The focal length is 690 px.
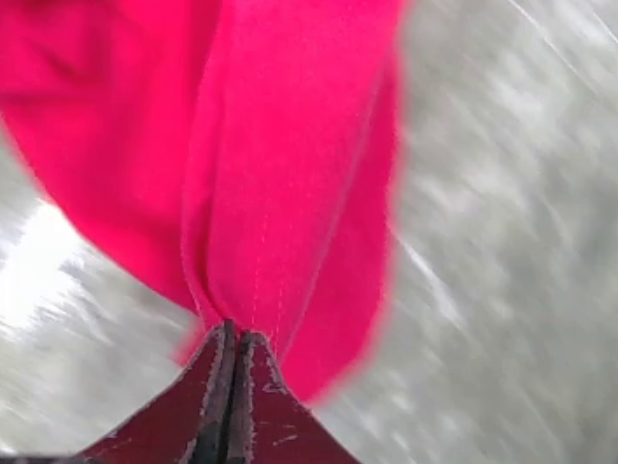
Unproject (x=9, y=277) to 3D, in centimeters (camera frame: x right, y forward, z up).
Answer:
(-12.9, 28.6, -2.0)

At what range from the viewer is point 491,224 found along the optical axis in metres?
0.321

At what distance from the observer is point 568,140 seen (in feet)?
1.060

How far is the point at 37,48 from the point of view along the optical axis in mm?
251

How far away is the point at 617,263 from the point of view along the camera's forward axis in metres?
0.334

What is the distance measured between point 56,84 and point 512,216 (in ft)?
0.675

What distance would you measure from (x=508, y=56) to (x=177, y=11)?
147 mm

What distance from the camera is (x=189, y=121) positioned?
273 mm

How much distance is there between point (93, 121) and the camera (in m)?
0.267

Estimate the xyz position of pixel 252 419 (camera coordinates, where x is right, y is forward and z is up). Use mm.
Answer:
(-8, 93, -26)

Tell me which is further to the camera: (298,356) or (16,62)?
(298,356)

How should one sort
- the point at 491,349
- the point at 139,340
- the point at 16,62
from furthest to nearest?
the point at 491,349 → the point at 139,340 → the point at 16,62

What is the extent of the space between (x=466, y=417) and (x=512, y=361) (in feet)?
0.113

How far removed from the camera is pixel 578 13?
318 millimetres

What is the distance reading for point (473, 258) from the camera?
12.64 inches

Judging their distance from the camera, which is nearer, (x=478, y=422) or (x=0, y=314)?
(x=0, y=314)

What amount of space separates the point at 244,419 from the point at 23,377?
0.765ft

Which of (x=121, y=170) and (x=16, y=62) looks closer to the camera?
(x=16, y=62)

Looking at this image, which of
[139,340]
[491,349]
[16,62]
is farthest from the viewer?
[491,349]

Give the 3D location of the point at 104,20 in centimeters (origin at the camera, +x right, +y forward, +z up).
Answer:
(-7.9, 26.4, 8.2)

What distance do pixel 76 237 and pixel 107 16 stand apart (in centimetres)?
9.2

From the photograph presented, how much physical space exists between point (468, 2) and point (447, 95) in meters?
0.041

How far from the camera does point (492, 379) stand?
32.9cm
